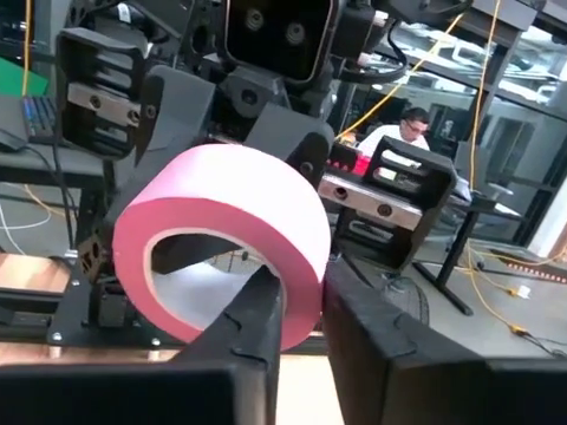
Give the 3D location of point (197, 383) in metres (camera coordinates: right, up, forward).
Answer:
(-0.008, -0.016, 0.036)

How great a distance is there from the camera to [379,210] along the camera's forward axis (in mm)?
167

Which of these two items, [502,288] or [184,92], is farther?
[502,288]

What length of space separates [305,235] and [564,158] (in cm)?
506.0

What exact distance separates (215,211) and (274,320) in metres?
0.027

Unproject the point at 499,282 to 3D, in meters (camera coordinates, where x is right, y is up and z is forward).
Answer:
(1.909, -0.625, 3.474)

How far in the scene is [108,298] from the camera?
1.394ft

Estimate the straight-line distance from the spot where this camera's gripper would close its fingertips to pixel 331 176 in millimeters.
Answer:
68

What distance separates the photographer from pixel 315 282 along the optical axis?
0.303ft

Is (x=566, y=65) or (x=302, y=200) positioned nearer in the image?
(x=302, y=200)

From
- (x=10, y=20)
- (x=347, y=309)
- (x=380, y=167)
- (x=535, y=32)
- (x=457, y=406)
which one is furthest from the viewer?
(x=535, y=32)

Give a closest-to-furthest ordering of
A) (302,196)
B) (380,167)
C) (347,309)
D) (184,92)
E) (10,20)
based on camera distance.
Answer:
(347,309), (302,196), (184,92), (380,167), (10,20)

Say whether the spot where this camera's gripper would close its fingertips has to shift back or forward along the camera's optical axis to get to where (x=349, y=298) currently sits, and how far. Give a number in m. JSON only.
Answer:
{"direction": "back", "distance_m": 0.027}

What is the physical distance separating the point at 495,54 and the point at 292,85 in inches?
163.14

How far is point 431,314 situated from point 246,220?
9.100 ft

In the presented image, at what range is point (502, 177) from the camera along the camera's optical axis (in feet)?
13.597

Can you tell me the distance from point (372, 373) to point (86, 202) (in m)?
0.731

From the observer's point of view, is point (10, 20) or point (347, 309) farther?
point (10, 20)

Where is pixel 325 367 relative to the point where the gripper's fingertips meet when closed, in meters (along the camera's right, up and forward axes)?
(0.051, -0.194, 0.419)

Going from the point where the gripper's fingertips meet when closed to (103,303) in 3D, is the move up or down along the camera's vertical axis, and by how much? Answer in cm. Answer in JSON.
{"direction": "down", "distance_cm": 8.5}

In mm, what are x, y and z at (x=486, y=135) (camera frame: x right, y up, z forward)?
(2010, 770, 3890)

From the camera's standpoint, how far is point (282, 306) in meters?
0.094

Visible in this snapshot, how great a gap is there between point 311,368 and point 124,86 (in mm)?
451

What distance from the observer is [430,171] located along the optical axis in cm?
16.1

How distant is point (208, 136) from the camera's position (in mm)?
154

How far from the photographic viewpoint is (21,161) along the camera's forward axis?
0.719 metres

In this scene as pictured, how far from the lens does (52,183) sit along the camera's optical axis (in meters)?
0.748
